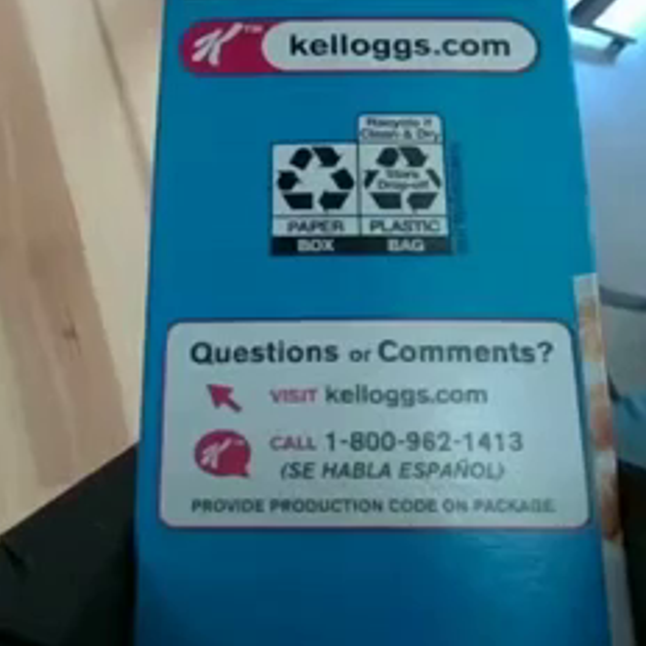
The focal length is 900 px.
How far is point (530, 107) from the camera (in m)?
0.089
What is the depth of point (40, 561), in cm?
7.1
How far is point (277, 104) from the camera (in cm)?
8.9
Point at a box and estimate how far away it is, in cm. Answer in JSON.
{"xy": [382, 636], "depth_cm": 7.4}
